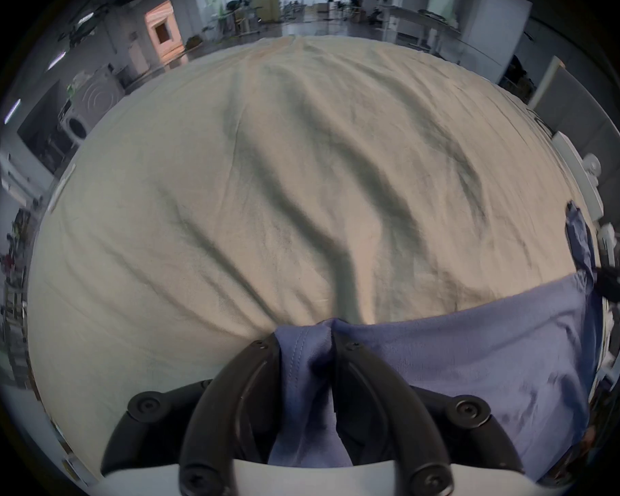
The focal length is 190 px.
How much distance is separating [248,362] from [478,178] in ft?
0.733

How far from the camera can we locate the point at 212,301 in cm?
10.0

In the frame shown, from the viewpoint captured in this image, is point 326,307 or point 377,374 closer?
point 377,374

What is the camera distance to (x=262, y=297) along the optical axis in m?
0.099

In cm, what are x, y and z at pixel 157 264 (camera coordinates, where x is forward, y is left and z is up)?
(11.0, 10.8, -1.1)

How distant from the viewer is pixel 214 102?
0.591 feet

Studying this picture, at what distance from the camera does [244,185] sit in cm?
12.6

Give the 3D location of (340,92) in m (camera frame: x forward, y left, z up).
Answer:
(0.170, -0.032, 0.174)

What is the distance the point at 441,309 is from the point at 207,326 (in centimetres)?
13.8

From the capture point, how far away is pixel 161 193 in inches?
5.19

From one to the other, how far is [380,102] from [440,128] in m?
0.071

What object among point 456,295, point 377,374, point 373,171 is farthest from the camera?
point 373,171

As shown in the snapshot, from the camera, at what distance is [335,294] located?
9.8cm

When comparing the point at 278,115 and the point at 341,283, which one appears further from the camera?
the point at 278,115

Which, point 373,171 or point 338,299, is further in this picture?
point 373,171

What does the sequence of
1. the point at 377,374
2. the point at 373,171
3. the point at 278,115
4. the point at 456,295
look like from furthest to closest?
the point at 278,115
the point at 373,171
the point at 456,295
the point at 377,374

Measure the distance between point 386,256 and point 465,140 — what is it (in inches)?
7.15

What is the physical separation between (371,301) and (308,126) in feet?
0.478

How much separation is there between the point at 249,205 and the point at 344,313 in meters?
0.087

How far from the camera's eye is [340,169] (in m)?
0.127

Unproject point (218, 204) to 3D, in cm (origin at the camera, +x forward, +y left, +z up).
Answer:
(12.2, 6.3, 3.0)

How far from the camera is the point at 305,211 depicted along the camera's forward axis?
4.56 inches

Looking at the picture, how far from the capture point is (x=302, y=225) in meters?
0.112
